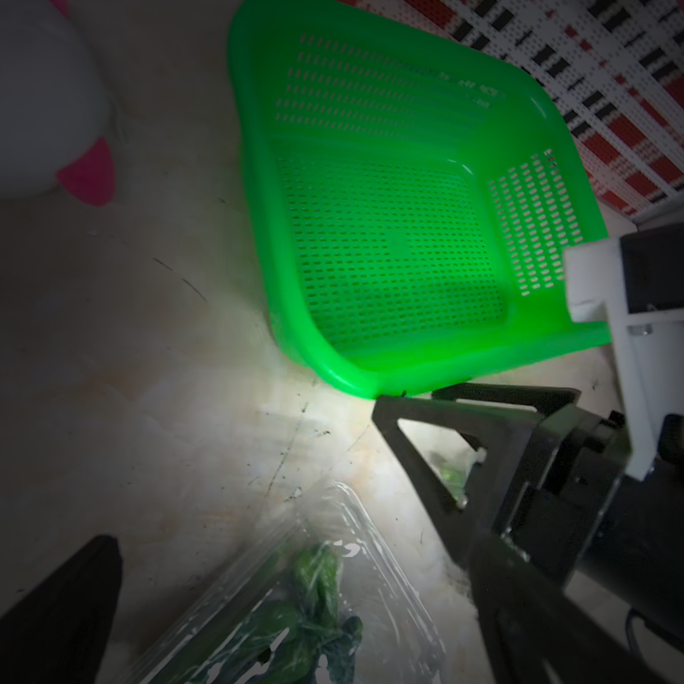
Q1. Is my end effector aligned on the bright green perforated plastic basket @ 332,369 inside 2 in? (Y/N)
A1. Y

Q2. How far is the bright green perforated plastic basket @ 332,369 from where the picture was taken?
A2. 8.1 in

